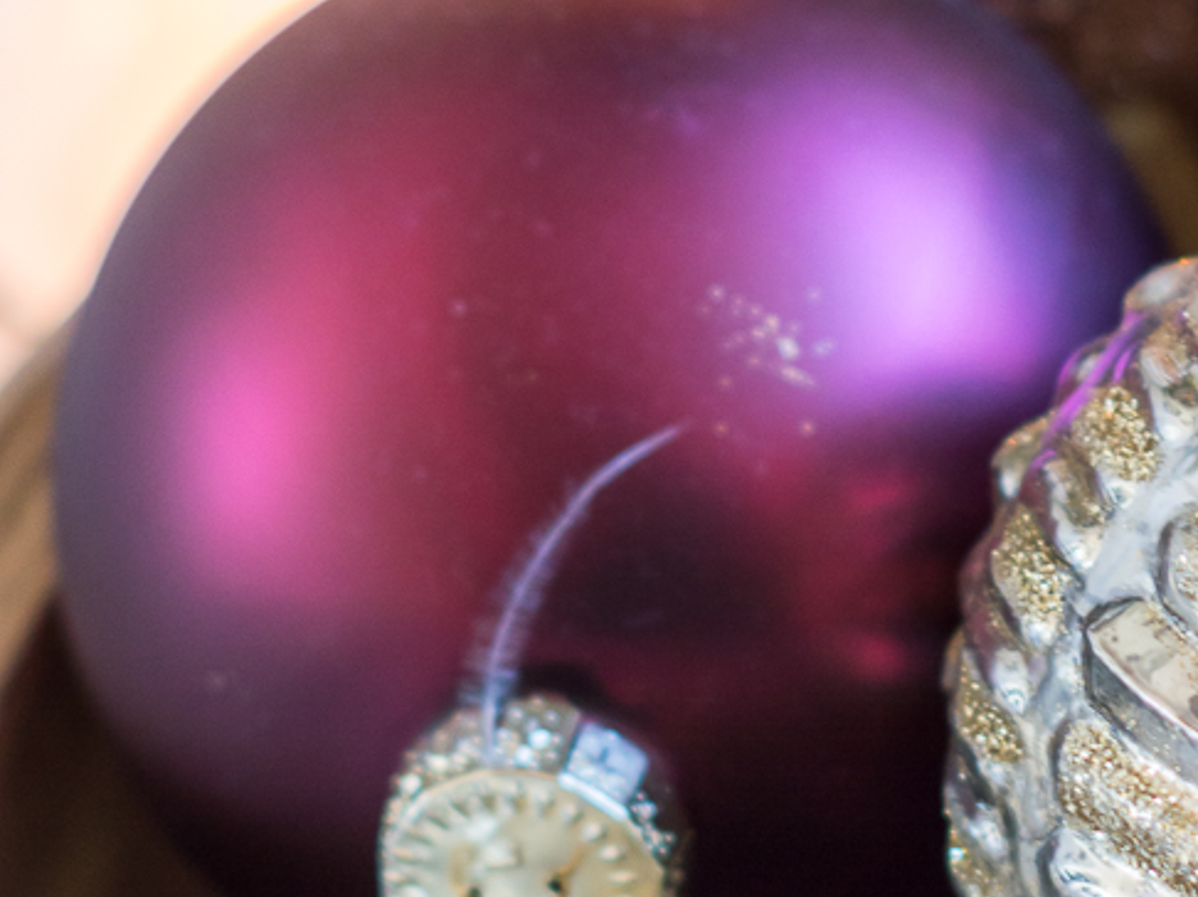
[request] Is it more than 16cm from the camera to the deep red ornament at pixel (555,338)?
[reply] Yes.
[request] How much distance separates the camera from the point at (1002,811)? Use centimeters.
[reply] 31.7cm.
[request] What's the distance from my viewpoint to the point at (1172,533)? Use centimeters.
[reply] 31.1cm.
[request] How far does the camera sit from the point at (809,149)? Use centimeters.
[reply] 34.4cm.
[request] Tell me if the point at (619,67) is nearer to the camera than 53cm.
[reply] Yes.
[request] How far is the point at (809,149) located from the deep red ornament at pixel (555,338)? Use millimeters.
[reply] 22mm.
